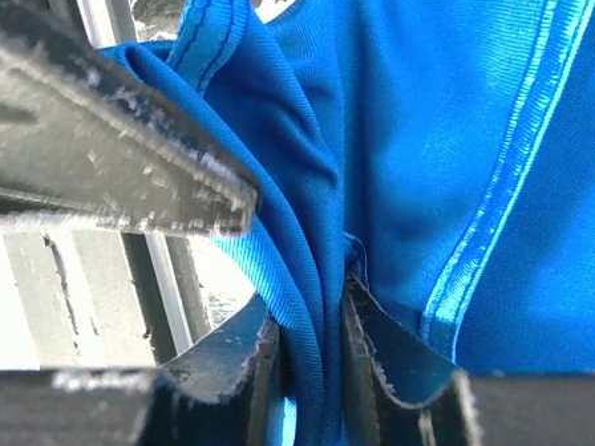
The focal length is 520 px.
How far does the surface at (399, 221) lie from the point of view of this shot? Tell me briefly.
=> Looks like 4.8 inches.
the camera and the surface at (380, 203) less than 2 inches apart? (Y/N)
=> N
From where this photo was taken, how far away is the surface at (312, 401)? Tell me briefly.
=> 4.3 inches, roughly.
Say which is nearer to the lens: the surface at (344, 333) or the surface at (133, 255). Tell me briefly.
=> I'd say the surface at (344, 333).
